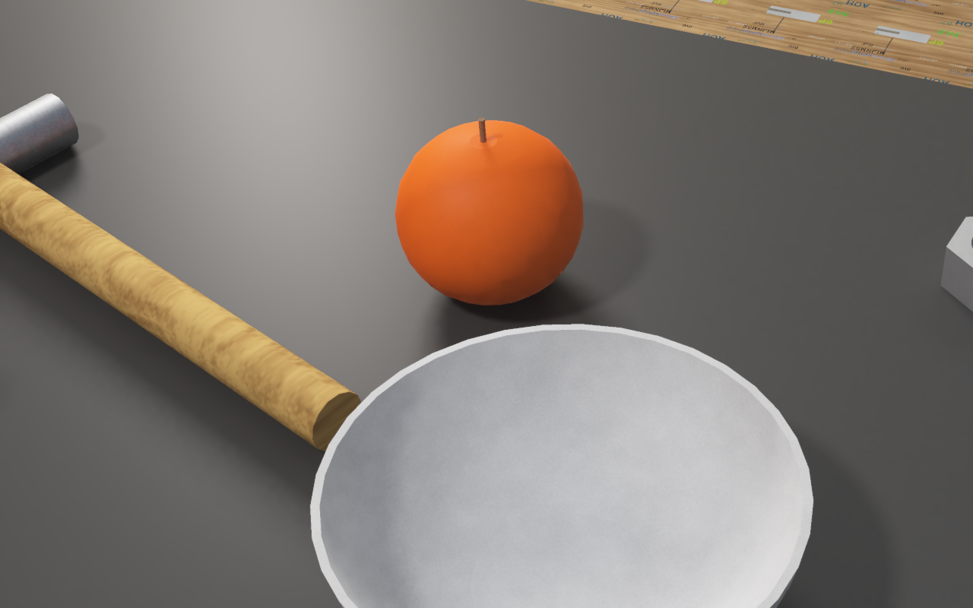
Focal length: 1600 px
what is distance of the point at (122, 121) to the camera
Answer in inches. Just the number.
31.2
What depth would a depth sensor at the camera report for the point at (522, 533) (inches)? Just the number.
22.1
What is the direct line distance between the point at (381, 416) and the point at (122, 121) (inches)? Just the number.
12.0
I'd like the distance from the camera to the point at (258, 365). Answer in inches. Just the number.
24.0
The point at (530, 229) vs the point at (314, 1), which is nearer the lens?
point at (530, 229)
